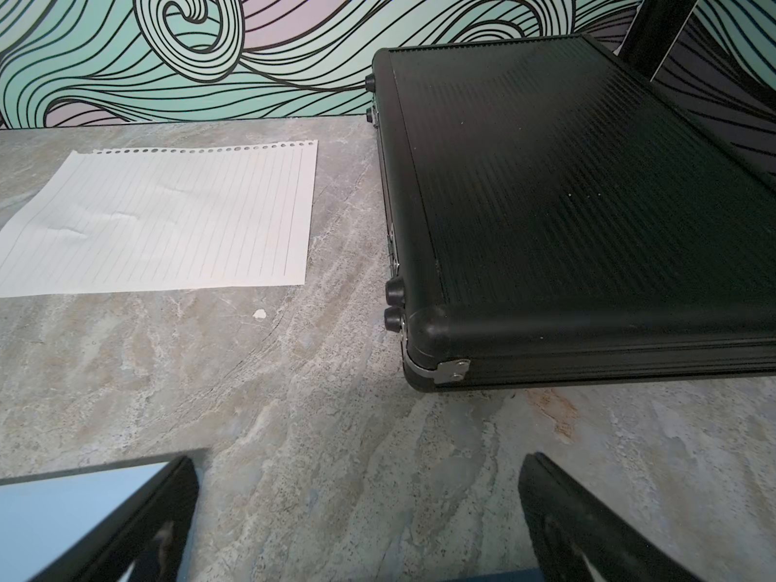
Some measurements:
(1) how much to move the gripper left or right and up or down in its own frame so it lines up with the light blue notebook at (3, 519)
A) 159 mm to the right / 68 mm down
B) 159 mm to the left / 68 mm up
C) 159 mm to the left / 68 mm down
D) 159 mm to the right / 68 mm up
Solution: C
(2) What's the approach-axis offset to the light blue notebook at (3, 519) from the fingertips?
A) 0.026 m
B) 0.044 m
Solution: A
